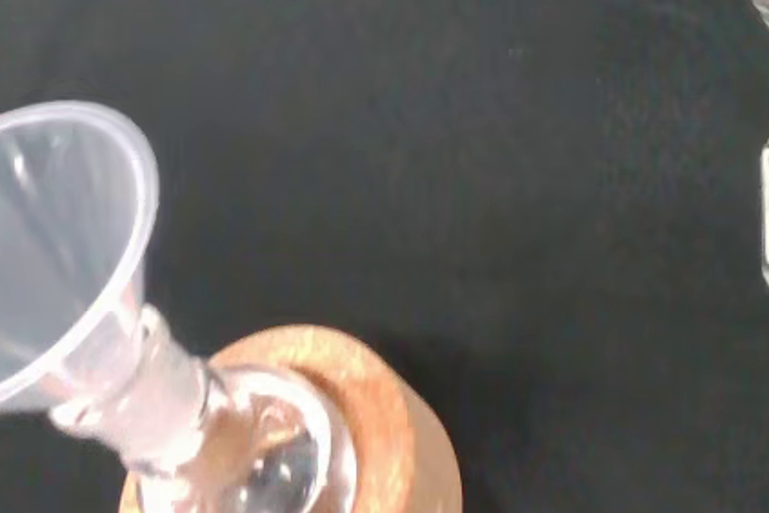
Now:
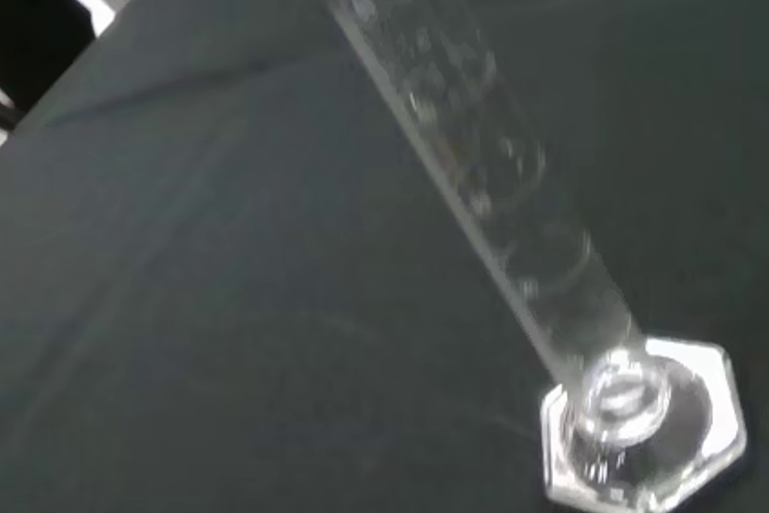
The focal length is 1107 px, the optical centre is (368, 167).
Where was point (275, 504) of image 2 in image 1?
[409, 93]
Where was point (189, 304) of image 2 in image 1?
out of view
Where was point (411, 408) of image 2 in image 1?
[558, 0]
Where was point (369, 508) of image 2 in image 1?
[517, 97]
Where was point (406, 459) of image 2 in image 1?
[555, 50]
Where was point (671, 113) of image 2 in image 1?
out of view
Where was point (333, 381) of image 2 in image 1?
out of view
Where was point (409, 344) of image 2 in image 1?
out of view
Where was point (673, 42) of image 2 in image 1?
out of view
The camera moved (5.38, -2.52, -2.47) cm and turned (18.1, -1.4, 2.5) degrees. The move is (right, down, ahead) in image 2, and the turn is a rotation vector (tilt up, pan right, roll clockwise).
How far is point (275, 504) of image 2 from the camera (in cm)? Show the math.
Same point in image 1: (409, 93)
Lens distortion: small
With the camera's turn undone = (409, 93) rotated by (-18.1, 1.4, -2.5) degrees = (442, 446)
Disparity in x = 442 - 275 = 167 px
Pixels from centre = 442 - 368 = 74 px
Depth = (focal length · move right - pixels from centre · move ahead) / disparity = (1107 · 5.38 - 74 · (-2.47)) / 167 = (5955.66 - (-182.78)) / 167 = 6138.44 / 167 = 36.8 cm
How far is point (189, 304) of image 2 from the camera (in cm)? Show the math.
Same point in image 1: out of view, so can't triangulate
Estimated depth ≈ 49.1 cm
